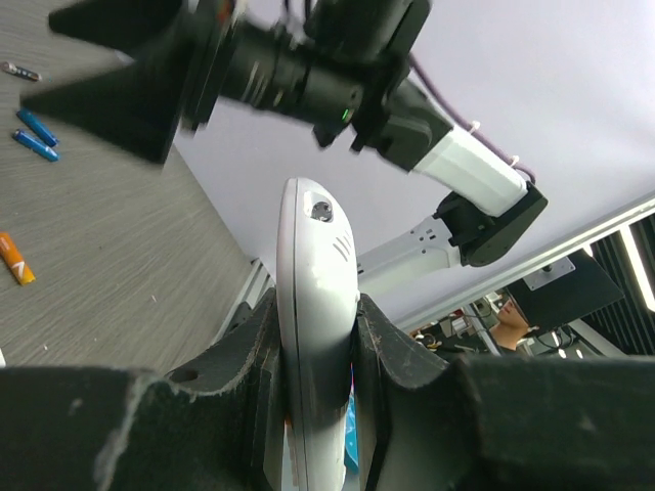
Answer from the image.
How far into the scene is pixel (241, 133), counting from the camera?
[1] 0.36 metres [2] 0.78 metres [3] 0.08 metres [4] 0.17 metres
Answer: [2]
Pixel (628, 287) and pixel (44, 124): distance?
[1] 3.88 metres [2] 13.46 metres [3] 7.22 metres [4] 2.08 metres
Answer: [1]
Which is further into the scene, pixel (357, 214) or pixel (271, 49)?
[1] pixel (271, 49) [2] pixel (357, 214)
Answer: [2]
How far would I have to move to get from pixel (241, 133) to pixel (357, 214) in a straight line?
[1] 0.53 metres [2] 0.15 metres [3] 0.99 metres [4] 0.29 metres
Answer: [4]
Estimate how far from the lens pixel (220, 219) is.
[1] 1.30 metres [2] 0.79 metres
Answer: [2]
